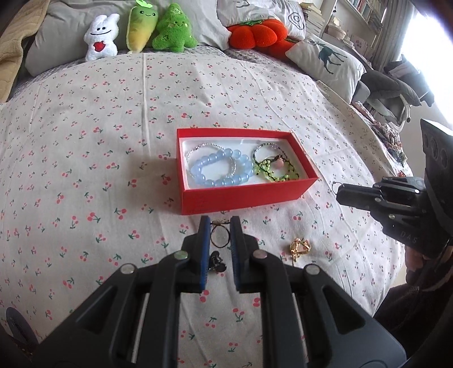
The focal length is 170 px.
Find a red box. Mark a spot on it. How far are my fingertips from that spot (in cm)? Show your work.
Where the fingertips would meet: at (218, 223), depth ≈ 13.1 cm
Red box: at (205, 199), depth ≈ 18.3 cm
Ahead = object depth - fingertip depth = 18.3 - 13.1 = 5.2 cm
Right of the fingertips ≈ -1.4 cm
Down from the fingertips ≈ -1.2 cm
Straight-line distance = √(ahead² + right² + down²) = √(5.2² + (-1.4)² + (-1.2)²) = 5.5 cm
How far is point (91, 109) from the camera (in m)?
0.250
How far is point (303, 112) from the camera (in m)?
0.435
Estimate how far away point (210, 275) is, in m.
0.168
